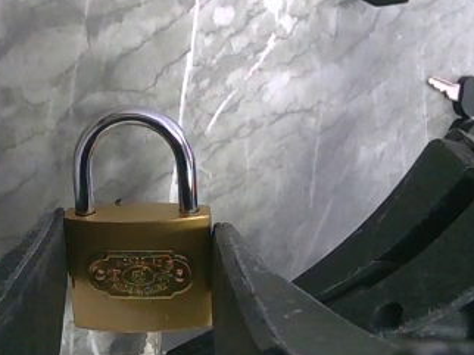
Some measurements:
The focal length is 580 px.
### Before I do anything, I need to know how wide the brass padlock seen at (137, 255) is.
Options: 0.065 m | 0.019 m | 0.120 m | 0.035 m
0.035 m

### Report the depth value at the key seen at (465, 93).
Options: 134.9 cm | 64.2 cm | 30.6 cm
30.6 cm

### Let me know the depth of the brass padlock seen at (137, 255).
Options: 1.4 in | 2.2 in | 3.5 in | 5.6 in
5.6 in

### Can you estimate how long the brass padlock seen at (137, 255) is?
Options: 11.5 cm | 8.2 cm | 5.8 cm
5.8 cm

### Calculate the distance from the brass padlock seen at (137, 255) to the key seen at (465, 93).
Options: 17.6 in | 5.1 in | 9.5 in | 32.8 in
9.5 in

